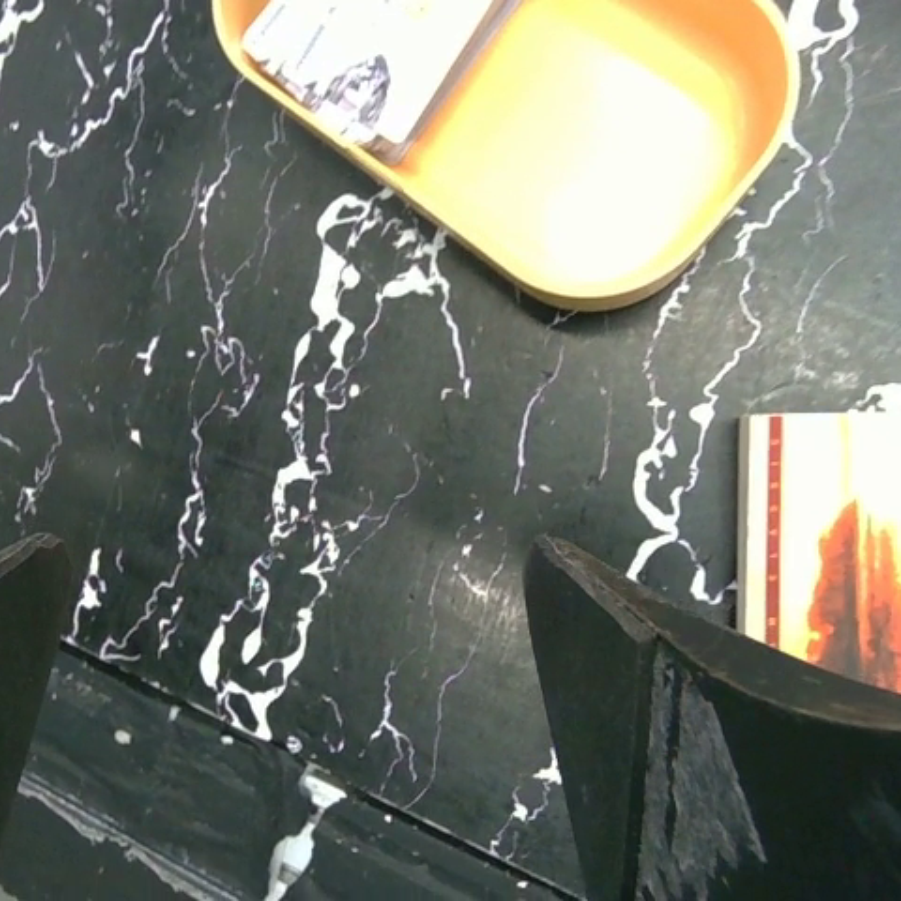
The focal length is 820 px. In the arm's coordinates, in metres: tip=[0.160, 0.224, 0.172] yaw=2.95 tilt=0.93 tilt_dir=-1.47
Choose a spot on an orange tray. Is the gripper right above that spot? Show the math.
Orange tray: at (590, 154)
Going straight down, the gripper lands at: (468, 508)
Offset right in the image ≈ 0.045 m
Offset up in the image ≈ 0.122 m
Image right, in the arm's axes = (cos(yaw), sin(yaw)) = (cos(2.95), sin(2.95)) = (-0.982, 0.190)
Image up, in the arm's axes = (-sin(yaw), cos(yaw)) = (-0.190, -0.982)
Move = offset right · image right + offset up · image up = 0.045 · (-0.982, 0.190) + 0.122 · (-0.190, -0.982) = (-0.067, -0.111) m
New position = tip + move = (0.160, 0.224) + (-0.067, -0.111) = (0.093, 0.113) m
Distance to move = √((-0.067)² + (-0.111)²) = 0.130 m
Lined up (within 0.02 m)? 0.130 ≥ 0.02, so no
